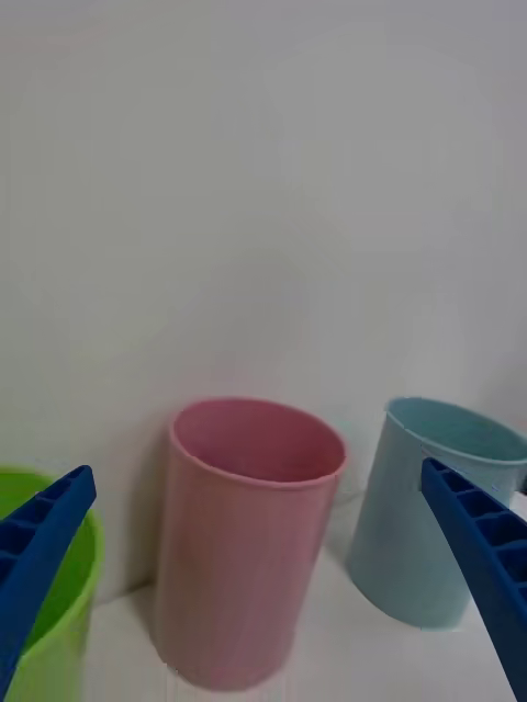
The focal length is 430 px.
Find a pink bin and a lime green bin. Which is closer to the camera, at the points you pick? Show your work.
Pink bin: pixel (240, 548), depth ≈ 34.2 cm
Lime green bin: pixel (54, 636), depth ≈ 18.3 cm
Compare the depths: 18.3 < 34.2
Closer: lime green bin
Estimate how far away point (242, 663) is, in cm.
37.8
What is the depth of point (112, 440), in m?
0.403
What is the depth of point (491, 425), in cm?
54.9
